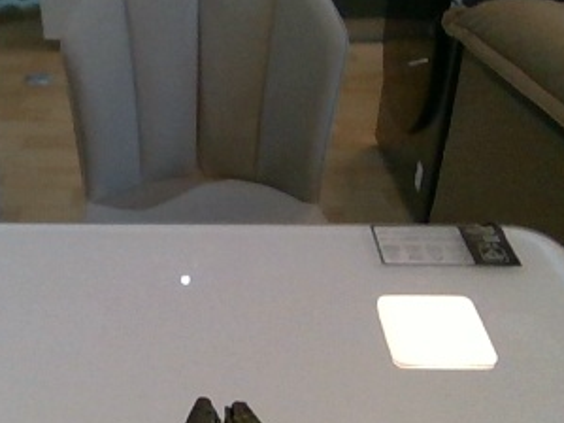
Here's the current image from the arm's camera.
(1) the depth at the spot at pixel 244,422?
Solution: 93 mm
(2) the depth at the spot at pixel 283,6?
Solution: 1153 mm
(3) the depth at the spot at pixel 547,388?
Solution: 653 mm
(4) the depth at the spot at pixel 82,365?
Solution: 623 mm
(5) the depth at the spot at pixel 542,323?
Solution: 730 mm
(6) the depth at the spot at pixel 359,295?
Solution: 744 mm
